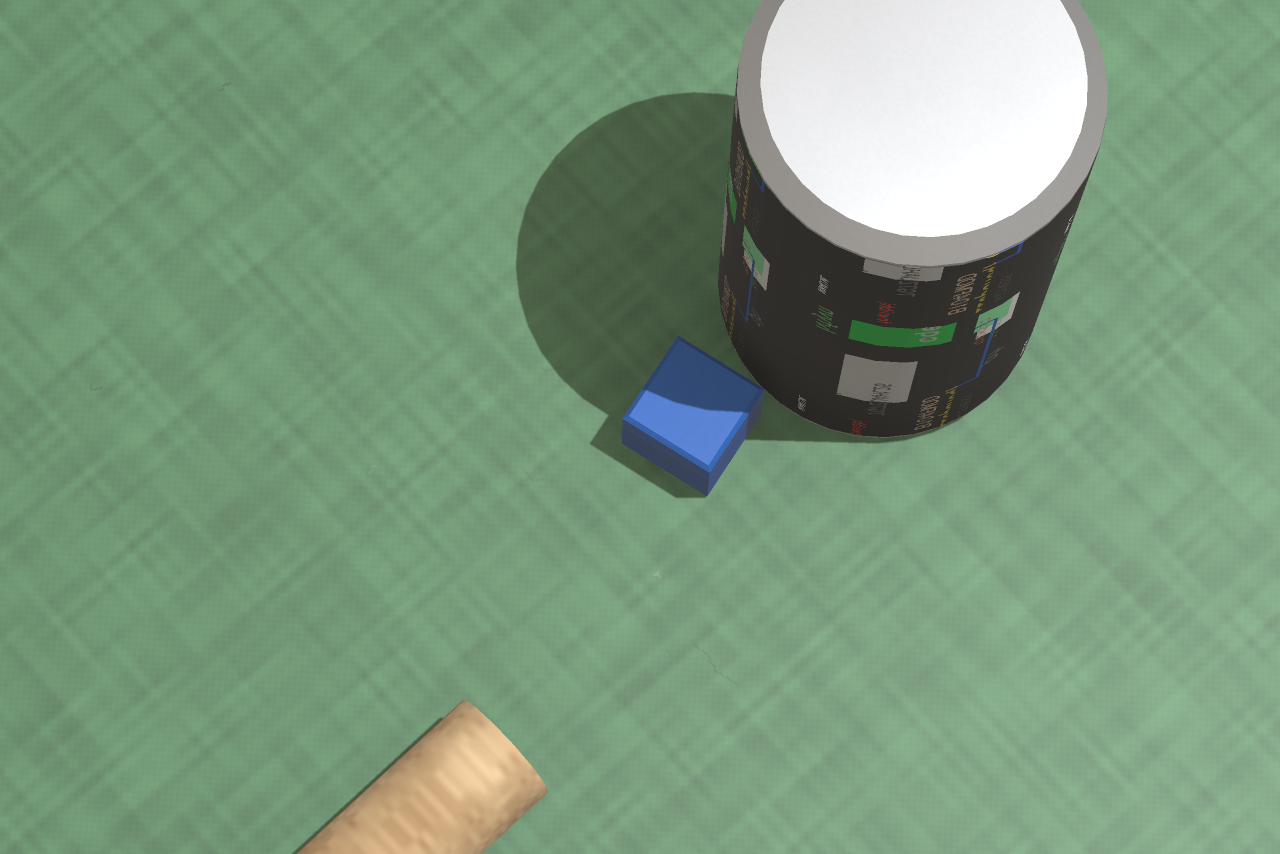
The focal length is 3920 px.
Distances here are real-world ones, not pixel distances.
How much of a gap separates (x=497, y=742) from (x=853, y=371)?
0.10 metres

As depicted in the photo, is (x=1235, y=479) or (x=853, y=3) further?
(x=1235, y=479)

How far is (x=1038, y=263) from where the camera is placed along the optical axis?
717mm

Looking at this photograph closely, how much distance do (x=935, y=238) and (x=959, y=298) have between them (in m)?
0.03

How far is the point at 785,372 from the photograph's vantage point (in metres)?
0.78

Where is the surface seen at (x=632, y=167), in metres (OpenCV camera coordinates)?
(-0.002, -0.054, 0.817)

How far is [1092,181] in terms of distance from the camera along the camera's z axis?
0.82 meters

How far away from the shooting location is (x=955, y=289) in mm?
703

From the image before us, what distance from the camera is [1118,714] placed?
0.79 meters

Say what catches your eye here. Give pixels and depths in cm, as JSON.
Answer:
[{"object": "cube", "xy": [692, 415], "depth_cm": 78.1}]

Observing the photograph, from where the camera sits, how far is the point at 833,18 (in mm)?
696

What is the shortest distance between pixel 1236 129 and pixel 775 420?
116mm

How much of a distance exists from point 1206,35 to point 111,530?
251 mm

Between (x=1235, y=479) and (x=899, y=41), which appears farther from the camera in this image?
(x=1235, y=479)

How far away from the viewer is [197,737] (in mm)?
784

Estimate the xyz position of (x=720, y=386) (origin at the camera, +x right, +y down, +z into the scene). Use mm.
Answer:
(16, -8, 783)

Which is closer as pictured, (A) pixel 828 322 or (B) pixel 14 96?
(A) pixel 828 322

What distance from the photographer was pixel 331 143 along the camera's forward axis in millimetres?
818
